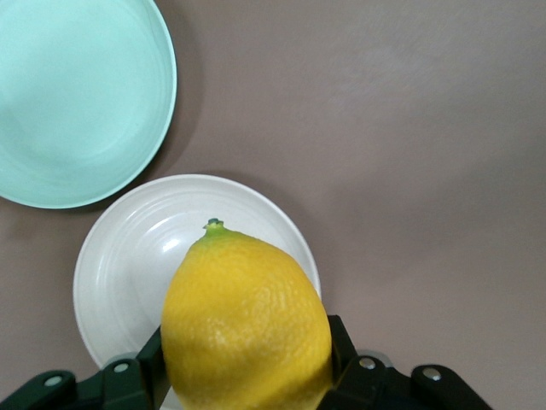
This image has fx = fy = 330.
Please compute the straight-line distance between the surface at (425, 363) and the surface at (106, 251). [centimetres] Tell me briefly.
I get 29.3cm.

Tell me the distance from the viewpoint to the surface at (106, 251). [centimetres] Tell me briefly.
27.7cm from the camera.

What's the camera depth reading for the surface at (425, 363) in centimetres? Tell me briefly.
It's about 28.9cm away.

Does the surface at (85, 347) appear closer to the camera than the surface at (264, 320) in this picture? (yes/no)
no

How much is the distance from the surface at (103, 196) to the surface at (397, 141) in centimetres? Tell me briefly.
They're about 24.3cm apart.

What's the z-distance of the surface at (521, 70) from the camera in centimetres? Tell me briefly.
25.8cm from the camera.

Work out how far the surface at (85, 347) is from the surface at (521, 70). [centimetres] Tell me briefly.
The distance is about 44.7cm.

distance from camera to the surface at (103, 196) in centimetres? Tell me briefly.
26.6cm from the camera.

